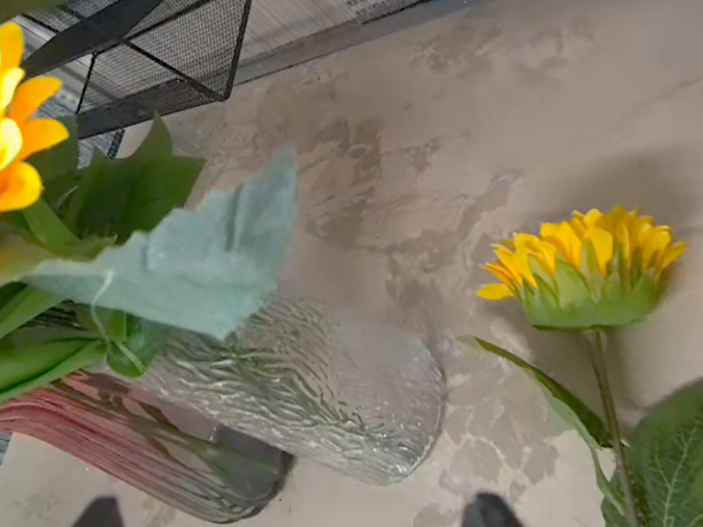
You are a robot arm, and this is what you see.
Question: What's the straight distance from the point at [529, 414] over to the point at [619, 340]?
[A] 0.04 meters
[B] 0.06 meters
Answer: B

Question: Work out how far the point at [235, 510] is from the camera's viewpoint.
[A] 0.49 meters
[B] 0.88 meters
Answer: A

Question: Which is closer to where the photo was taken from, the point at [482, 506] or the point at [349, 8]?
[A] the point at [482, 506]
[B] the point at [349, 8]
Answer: A

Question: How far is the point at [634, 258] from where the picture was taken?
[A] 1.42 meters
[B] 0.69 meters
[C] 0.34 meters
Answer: C

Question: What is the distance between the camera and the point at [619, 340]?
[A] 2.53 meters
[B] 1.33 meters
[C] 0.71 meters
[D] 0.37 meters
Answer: D

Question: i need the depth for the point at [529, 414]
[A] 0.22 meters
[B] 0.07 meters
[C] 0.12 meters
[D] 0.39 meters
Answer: D

